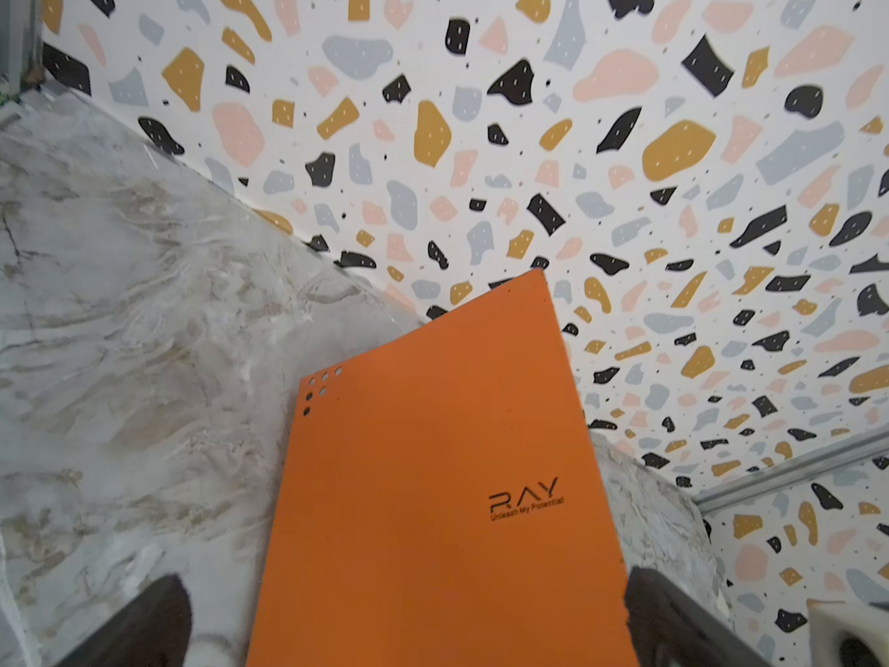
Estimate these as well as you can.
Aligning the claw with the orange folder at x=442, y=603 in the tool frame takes 1.7 cm to the right and 11.0 cm down.
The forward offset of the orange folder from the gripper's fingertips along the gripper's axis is 7.7 cm.
